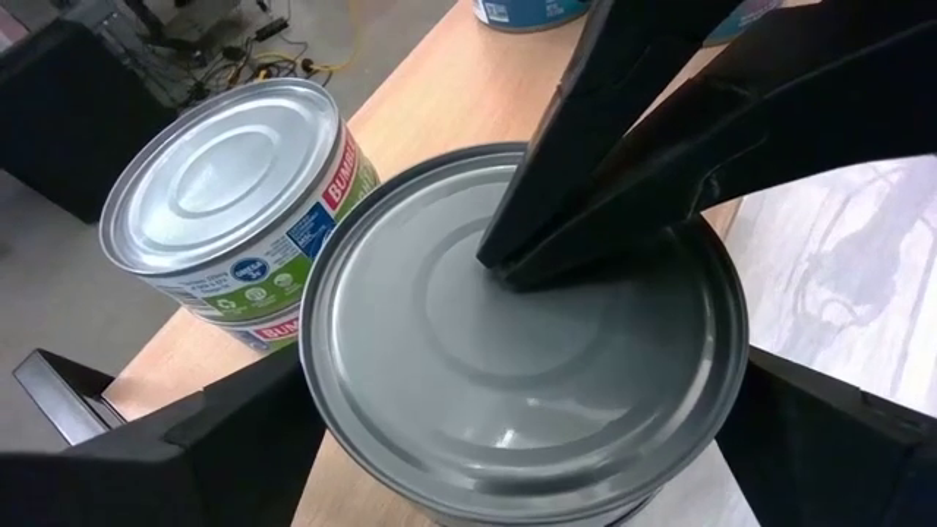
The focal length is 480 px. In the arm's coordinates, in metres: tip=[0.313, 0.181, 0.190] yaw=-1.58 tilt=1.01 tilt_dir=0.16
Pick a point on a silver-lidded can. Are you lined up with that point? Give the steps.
Silver-lidded can: at (439, 366)
Going straight down, the gripper lands at: (516, 351)
Error right in the image ≈ -0.013 m
Error up in the image ≈ -0.009 m
Image right, in the arm's axes = (cos(yaw), sin(yaw)) = (cos(-1.58), sin(-1.58)) = (-0.009, -1.000)
Image up, in the arm's axes = (-sin(yaw), cos(yaw)) = (1.000, -0.009)
Move = error right × image right + error up × image up = -0.013 × (-0.009, -1.000) + (-0.009) × (1.000, -0.009) = (-0.009, 0.013) m
New position = tip + move = (0.313, 0.181) + (-0.009, 0.013) = (0.304, 0.194) m
Length of the move = √((-0.009)² + 0.013²) = 0.016 m
Lined up (within 0.02 m)? 0.016 < 0.02, so yes
